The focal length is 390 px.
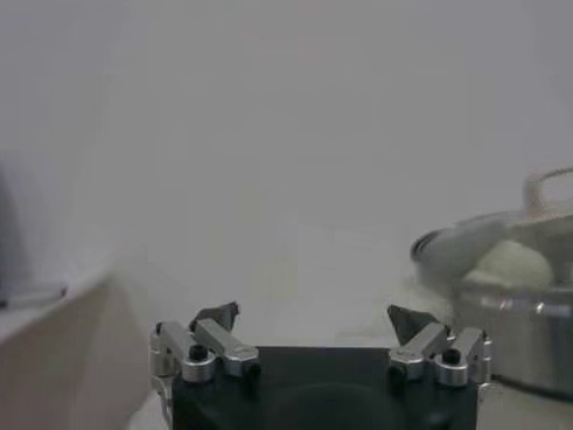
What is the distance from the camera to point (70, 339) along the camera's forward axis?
27.60 inches

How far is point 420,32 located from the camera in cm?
63.6

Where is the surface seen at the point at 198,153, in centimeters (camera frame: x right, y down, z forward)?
(-14.9, -10.4, 66.5)

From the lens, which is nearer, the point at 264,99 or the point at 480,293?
the point at 480,293

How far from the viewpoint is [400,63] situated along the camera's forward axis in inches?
25.20

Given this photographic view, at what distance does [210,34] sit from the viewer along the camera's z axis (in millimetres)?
651

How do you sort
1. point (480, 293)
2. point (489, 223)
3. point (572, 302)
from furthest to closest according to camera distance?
point (489, 223) > point (480, 293) > point (572, 302)

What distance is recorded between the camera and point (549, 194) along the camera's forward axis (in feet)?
2.033

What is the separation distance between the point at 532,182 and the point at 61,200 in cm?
80.1

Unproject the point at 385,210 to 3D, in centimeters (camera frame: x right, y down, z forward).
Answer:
(17.1, -0.7, 65.8)

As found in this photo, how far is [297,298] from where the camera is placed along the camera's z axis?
67.7 centimetres

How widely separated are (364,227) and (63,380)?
2.018 ft

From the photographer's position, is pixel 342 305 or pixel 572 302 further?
pixel 342 305

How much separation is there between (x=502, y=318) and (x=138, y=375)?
25.79 inches

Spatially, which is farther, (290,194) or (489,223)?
(290,194)

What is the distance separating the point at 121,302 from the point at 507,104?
74.6 centimetres

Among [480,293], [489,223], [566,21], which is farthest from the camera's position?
[566,21]

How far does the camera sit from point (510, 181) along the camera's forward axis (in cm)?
63.0

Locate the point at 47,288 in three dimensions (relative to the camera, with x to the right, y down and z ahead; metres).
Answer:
(-0.355, 0.108, 0.577)

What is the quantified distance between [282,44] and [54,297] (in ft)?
1.683

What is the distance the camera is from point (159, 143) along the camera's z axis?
0.666 m

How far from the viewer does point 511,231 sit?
0.423 m

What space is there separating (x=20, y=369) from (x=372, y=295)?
0.656m
